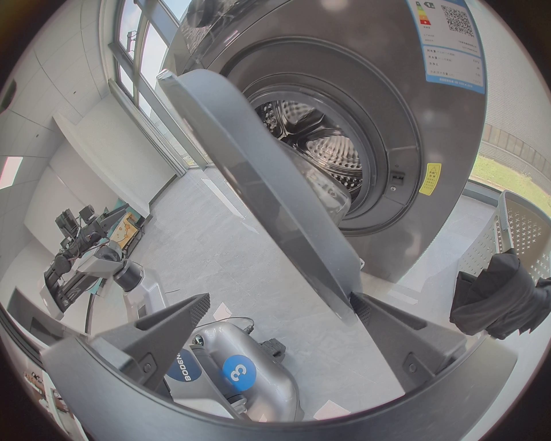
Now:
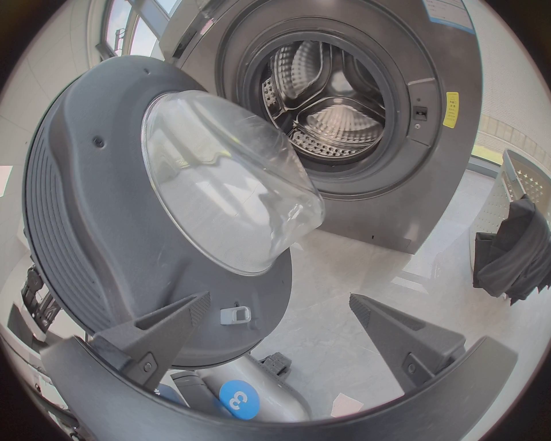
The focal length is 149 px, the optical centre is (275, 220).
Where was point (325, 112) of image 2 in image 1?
[323, 140]
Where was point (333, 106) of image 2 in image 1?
[331, 136]
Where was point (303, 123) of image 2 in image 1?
[303, 147]
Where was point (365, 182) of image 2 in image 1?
[346, 223]
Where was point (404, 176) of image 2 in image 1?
[380, 225]
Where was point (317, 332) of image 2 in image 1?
[298, 342]
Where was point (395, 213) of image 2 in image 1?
[374, 250]
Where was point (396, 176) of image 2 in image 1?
[373, 224]
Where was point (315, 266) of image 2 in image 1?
[304, 284]
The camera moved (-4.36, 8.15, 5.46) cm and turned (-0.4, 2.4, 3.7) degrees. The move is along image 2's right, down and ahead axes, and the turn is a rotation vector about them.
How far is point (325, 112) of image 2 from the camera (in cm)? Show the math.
Match in image 1: (323, 140)
Lens distortion: too large to triangulate
Depth by eye: about 45.9 cm
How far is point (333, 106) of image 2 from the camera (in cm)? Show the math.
Match in image 1: (331, 136)
Lens distortion: too large to triangulate
Depth by eye: about 42.4 cm
